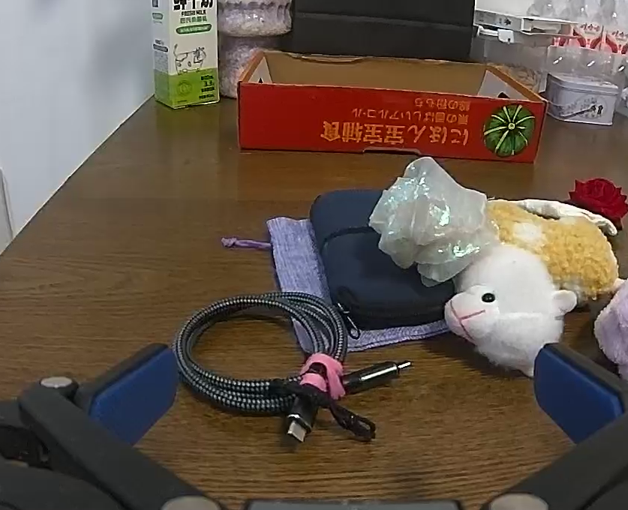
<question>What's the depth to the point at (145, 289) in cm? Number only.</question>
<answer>33.4</answer>
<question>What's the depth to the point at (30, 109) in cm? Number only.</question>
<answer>87.1</answer>
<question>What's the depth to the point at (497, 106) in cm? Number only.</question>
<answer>53.3</answer>
